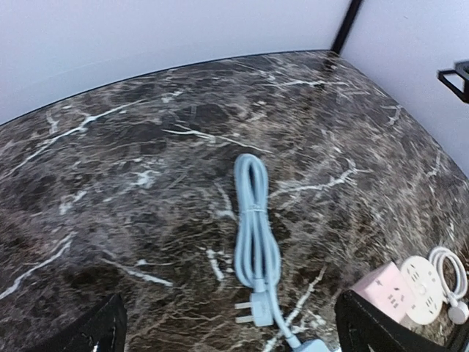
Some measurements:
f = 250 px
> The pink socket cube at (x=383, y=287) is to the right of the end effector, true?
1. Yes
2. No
1.
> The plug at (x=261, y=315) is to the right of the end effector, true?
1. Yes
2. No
1.
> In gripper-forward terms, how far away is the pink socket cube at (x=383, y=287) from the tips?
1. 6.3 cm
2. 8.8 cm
2.
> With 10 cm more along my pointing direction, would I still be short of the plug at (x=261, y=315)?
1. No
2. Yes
1.
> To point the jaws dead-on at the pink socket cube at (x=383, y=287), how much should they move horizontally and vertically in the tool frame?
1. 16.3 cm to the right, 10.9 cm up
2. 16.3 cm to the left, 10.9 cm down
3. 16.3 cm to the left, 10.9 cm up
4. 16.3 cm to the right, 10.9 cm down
4.
